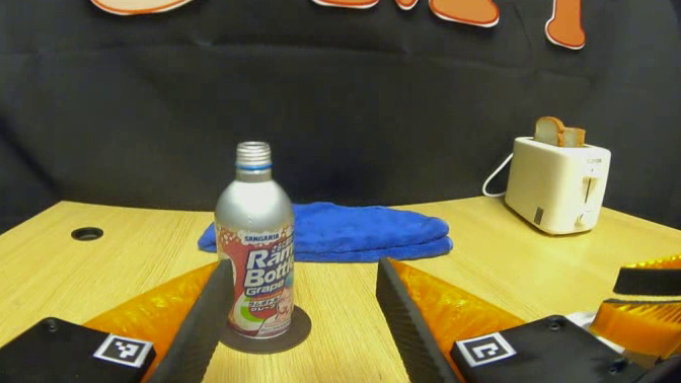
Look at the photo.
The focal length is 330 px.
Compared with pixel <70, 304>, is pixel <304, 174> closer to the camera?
no
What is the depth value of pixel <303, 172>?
52.9 centimeters
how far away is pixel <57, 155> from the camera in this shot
39.0 centimeters
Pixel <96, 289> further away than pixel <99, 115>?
no
